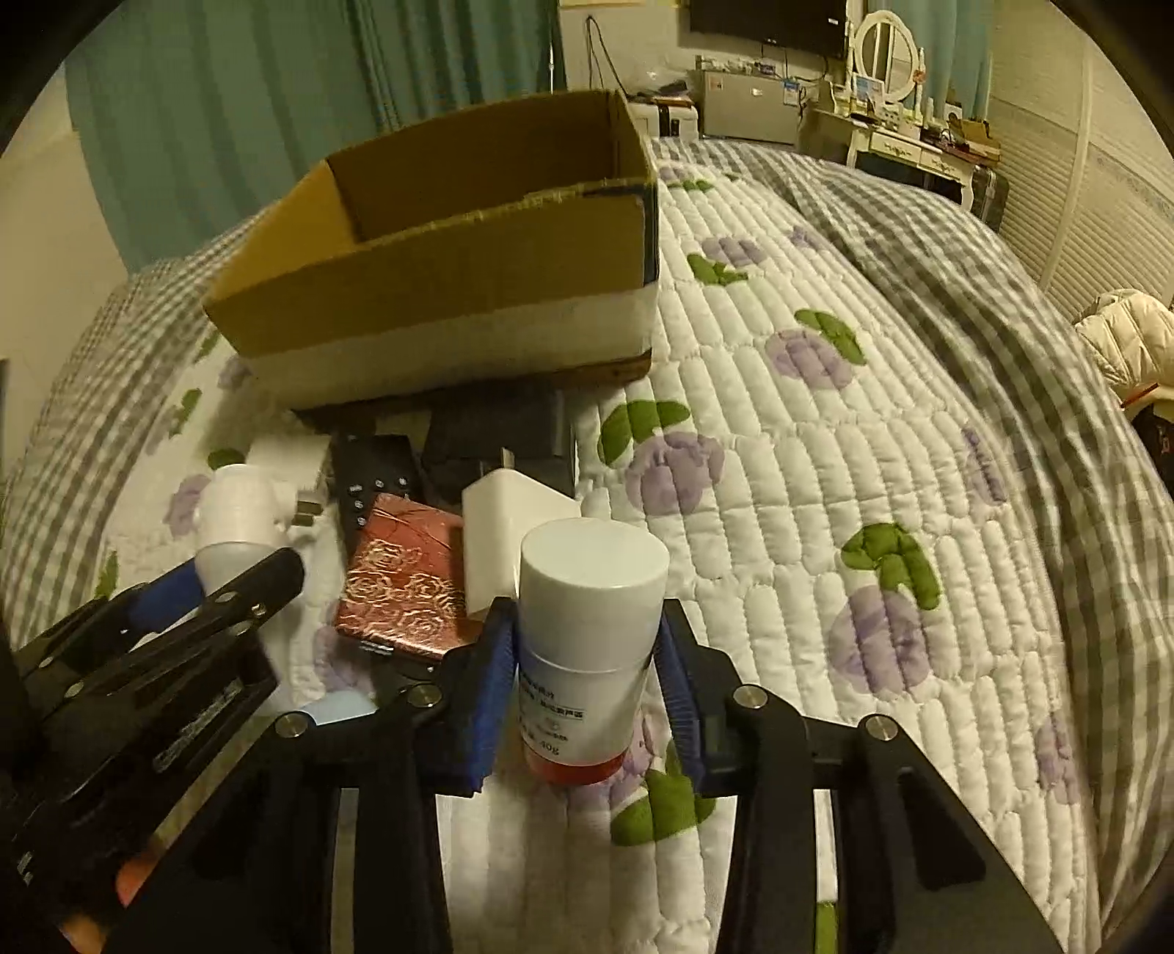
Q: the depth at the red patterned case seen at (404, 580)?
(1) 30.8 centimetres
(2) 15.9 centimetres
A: (2) 15.9 centimetres
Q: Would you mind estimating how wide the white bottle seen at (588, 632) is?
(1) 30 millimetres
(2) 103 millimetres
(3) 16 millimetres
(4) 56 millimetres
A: (1) 30 millimetres
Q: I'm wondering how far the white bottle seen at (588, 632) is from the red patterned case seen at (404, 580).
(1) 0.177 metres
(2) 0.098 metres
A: (2) 0.098 metres
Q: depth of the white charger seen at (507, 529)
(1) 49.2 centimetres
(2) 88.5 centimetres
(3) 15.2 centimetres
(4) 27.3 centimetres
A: (3) 15.2 centimetres
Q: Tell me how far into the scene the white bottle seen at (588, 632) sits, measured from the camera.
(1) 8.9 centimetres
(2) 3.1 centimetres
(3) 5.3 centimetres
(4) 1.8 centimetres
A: (1) 8.9 centimetres
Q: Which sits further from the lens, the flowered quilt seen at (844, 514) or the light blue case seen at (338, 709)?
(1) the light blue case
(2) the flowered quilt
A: (2) the flowered quilt
